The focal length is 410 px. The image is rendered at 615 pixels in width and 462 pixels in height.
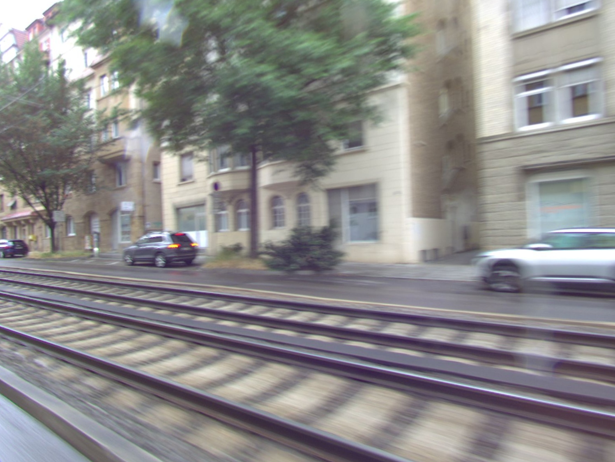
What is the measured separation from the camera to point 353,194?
18.6 m

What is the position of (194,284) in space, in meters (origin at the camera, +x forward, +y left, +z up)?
(11.65, 3.27, -1.48)

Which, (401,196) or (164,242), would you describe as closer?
(401,196)

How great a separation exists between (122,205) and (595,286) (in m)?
26.4

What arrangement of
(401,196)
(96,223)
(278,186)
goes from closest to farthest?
(401,196)
(278,186)
(96,223)

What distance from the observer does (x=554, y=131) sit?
13.9 m

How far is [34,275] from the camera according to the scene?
631 inches

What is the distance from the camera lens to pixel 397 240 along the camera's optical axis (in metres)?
17.1

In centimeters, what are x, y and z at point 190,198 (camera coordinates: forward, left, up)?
(2480, 720, 193)

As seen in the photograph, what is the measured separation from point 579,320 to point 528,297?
110 centimetres

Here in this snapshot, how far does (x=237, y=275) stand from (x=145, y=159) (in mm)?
17281

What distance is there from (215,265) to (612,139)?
14291 mm

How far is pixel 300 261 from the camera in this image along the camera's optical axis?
589 inches

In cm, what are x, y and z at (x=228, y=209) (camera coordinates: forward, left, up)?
(2293, 450, 116)

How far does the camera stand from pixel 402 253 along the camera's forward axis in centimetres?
1703

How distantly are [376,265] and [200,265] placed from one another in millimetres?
8698

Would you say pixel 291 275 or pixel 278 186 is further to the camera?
pixel 278 186

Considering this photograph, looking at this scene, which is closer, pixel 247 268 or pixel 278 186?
pixel 247 268

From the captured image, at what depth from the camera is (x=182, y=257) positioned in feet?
62.3

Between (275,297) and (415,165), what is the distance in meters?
10.7

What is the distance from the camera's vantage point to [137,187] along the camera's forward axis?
92.4 ft

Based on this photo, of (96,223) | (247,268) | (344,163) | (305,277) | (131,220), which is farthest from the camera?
(96,223)

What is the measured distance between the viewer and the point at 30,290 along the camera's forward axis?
12.0 m
